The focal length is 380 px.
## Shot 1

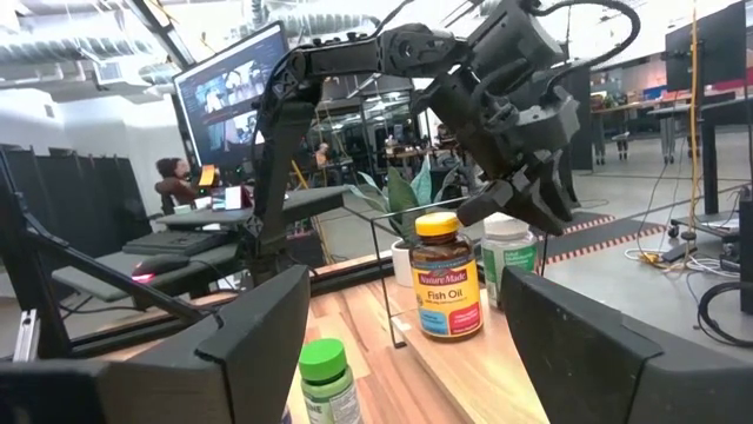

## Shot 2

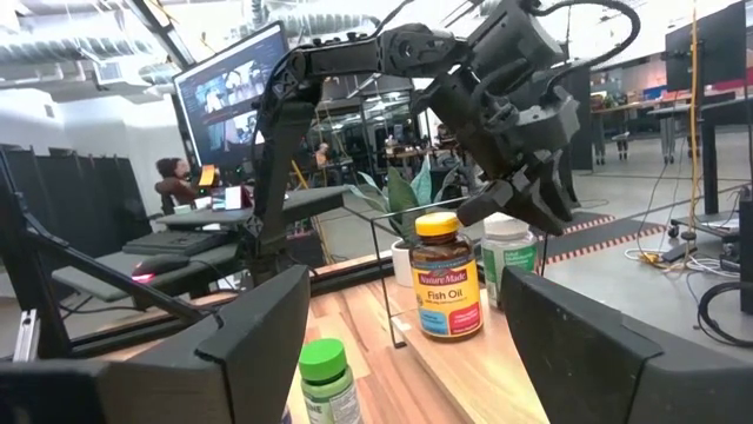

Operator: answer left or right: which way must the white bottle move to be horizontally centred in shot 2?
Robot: left
